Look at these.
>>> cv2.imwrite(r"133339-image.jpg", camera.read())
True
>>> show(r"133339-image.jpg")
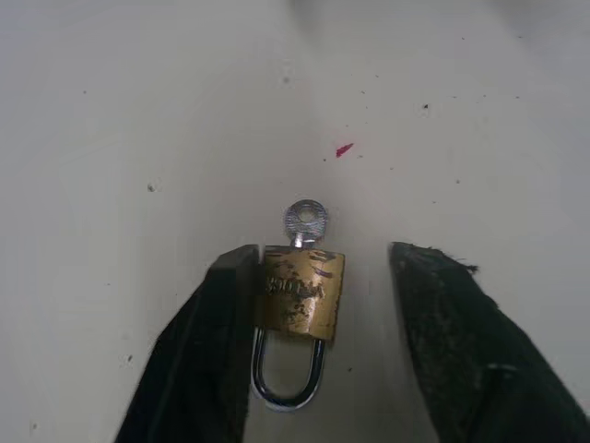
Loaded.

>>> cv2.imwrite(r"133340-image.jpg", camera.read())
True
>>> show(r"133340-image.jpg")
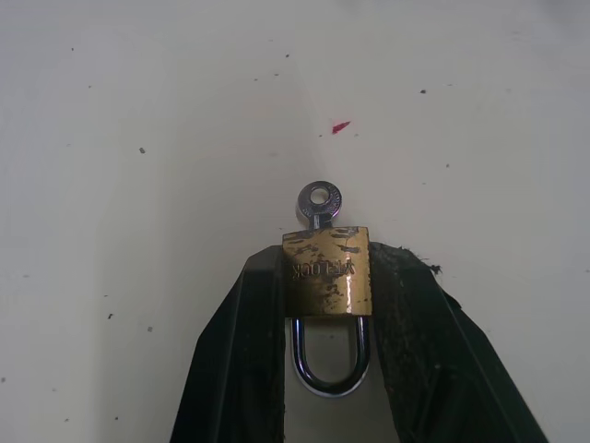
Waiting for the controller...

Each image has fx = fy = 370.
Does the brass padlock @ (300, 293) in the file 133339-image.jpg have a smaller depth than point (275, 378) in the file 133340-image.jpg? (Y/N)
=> N
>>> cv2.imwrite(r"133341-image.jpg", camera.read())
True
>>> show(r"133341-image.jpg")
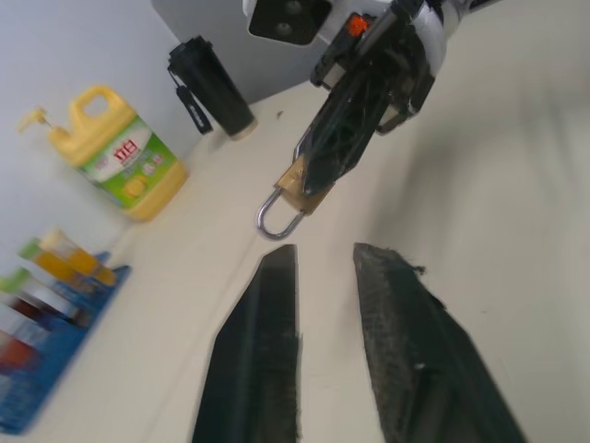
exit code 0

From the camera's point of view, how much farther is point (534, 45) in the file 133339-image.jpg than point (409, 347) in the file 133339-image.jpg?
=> About 1.1 inches
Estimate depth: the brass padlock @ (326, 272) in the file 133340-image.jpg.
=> About 3.5 inches
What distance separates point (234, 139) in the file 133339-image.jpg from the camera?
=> About 5.0 inches
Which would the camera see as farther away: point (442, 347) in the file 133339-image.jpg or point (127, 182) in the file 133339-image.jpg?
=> Point (127, 182) in the file 133339-image.jpg
